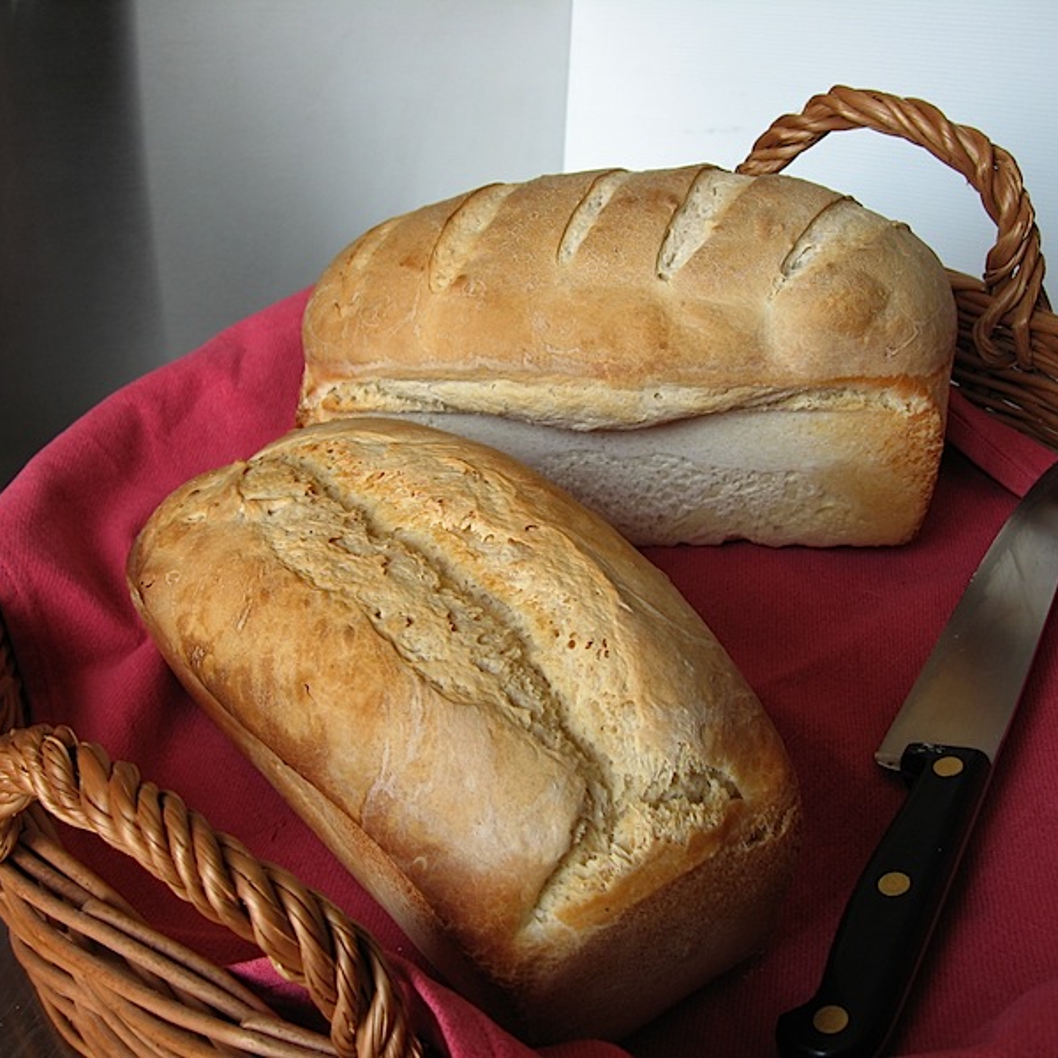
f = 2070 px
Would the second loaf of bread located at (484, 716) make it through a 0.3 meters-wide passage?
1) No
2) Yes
2
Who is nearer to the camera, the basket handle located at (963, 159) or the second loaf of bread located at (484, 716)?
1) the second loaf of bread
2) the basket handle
1
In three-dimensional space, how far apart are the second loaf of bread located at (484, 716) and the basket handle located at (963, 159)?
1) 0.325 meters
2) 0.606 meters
1
